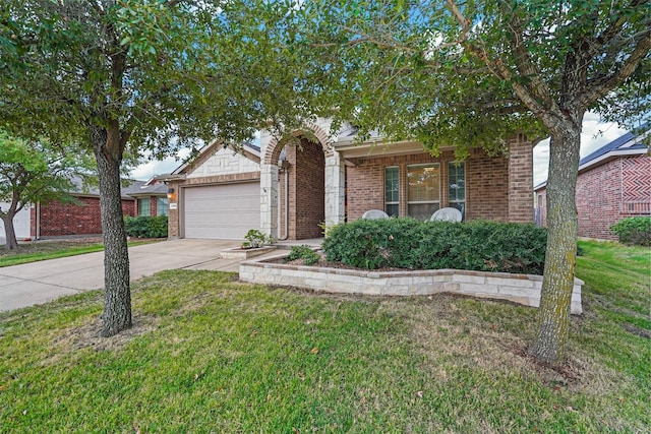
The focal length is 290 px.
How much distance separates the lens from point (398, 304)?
417 cm

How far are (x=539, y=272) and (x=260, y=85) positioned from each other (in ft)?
16.3

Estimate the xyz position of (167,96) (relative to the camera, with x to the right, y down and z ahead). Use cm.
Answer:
(-186, -142, 337)

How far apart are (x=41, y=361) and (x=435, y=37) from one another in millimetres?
5217

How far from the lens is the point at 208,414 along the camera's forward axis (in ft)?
6.74

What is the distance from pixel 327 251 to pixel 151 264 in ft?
16.4

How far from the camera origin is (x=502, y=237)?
446 cm

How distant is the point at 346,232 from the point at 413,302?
5.65ft

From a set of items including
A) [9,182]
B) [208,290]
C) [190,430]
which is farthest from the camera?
[9,182]

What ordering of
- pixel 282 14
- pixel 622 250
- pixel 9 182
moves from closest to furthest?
pixel 282 14 → pixel 622 250 → pixel 9 182

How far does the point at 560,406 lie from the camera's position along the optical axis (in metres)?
2.16

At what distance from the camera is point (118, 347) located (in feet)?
9.98

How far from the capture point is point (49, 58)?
255 centimetres

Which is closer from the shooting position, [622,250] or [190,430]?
[190,430]

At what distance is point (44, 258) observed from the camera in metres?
8.51

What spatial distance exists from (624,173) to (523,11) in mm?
13600

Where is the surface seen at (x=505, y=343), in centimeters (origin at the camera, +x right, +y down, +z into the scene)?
(192, 135, 307)

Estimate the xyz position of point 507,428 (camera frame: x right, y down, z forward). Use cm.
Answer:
(123, 143, 194)

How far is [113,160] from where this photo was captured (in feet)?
11.1

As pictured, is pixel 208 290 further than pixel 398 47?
Yes

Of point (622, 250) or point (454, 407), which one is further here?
point (622, 250)

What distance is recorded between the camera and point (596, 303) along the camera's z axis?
14.5 feet

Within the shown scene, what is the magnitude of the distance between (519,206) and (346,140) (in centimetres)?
468
